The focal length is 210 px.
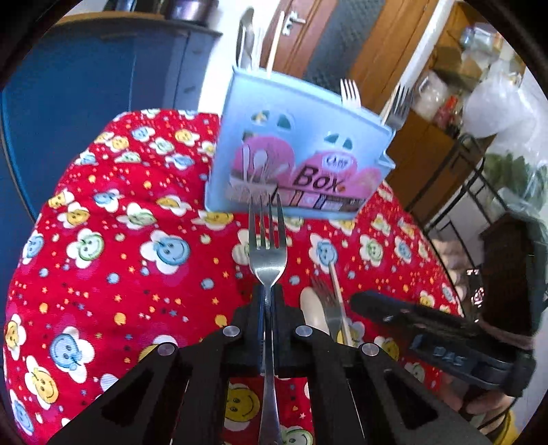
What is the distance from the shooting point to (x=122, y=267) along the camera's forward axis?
0.130m

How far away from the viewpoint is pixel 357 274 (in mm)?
212

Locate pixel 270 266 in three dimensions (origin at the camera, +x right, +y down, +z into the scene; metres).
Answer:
(0.000, 0.020, 0.128)

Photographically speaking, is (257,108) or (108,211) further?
(108,211)

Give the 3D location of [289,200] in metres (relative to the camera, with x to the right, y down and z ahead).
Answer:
(0.020, -0.034, 0.204)

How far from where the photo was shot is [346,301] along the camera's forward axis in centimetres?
18.7

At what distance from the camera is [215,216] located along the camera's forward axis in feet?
0.645

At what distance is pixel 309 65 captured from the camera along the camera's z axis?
0.962 metres

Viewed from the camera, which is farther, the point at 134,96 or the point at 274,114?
the point at 134,96

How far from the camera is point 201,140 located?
292 mm

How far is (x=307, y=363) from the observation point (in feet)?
0.222

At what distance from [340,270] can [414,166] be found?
95.5cm

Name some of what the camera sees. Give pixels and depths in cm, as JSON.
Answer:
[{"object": "steel fork", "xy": [267, 253], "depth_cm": 13.3}, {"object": "pale blue utensil box", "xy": [295, 164], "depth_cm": 17.1}, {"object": "red cloth", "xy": [120, 240], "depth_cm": 14.1}]

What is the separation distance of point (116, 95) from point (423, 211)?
1.193 m

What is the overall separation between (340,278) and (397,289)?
0.278 ft

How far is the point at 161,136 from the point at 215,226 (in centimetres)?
20.6

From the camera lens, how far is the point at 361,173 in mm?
194
